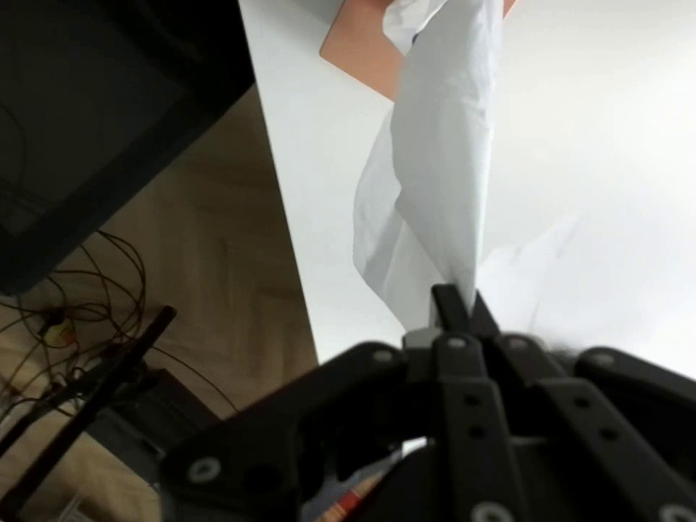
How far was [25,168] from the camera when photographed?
0.542 meters

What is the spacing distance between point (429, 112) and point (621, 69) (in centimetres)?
44.9

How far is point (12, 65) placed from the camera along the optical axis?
53.9 centimetres

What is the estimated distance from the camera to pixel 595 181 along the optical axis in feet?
1.882

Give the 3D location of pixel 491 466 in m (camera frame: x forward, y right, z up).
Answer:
(0.078, 0.021, -0.030)

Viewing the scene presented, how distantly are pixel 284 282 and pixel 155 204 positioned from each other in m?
0.451

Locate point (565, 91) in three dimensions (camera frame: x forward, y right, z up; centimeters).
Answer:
(53.5, 22.1, 17.2)

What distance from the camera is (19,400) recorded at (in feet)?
7.076

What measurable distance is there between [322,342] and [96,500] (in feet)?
8.168

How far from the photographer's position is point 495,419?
0.092m

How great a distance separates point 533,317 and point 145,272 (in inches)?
55.38

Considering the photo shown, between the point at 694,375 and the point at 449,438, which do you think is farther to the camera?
the point at 694,375

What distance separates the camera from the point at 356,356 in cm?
11.9

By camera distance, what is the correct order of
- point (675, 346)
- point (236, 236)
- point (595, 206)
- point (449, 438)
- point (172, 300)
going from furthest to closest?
point (172, 300), point (236, 236), point (675, 346), point (595, 206), point (449, 438)

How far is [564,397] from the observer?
98 mm

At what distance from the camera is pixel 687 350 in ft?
2.151

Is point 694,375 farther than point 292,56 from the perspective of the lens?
Yes

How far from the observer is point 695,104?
51.7cm

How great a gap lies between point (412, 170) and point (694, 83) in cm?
48.3

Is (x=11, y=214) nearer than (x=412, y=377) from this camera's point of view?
No

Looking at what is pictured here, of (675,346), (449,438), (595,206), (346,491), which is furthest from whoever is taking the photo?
(675,346)

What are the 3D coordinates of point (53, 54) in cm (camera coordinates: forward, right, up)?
(56.7, -30.8, 21.6)

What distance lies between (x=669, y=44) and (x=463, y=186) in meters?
0.473
